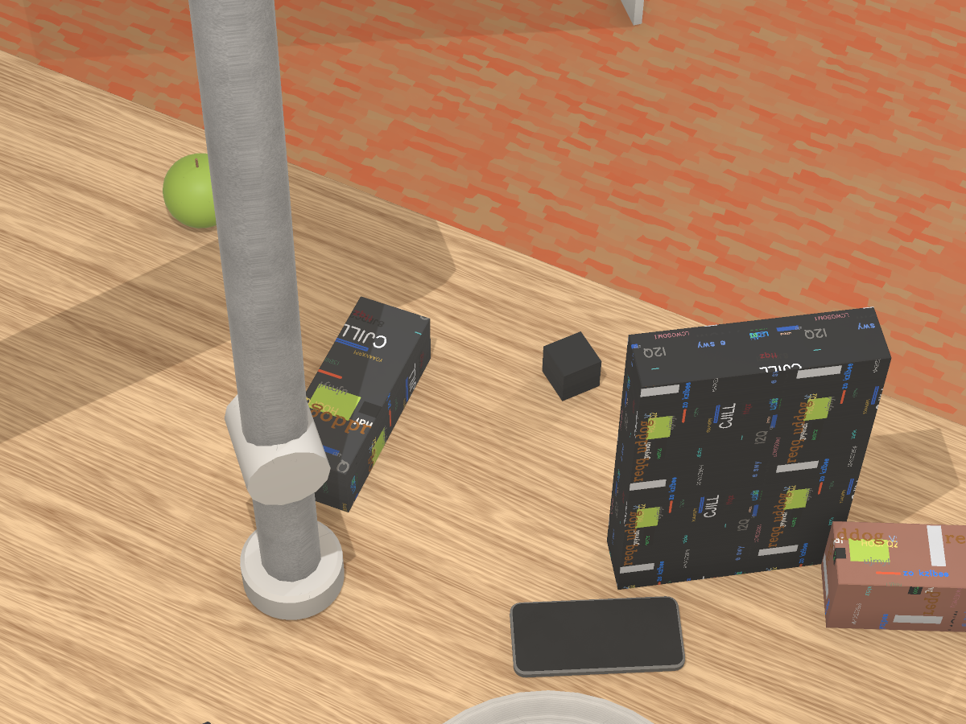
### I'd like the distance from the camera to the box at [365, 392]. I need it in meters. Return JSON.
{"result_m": 1.75}

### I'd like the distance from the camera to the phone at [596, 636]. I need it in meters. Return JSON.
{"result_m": 1.66}

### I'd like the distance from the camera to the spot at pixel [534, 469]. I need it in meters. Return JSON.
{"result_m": 1.77}

